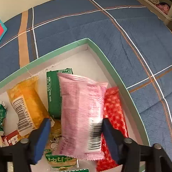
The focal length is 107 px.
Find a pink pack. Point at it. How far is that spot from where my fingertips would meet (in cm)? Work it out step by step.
Where the fingertips would meet: pixel (76, 122), depth ≈ 12.9 cm
Pink pack: pixel (81, 112), depth ≈ 10.9 cm
Forward = object depth - fingertip depth = 10.9 - 12.9 = -2.0 cm
Right of the fingertips ≈ 0.5 cm
Down from the fingertips ≈ -1.6 cm
Distance = sqrt(forward^2 + right^2 + down^2) = sqrt((-2.0)^2 + 0.5^2 + (-1.6)^2) = 2.6 cm
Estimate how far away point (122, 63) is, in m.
0.18
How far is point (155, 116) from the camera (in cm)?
14.3
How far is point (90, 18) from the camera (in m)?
0.22
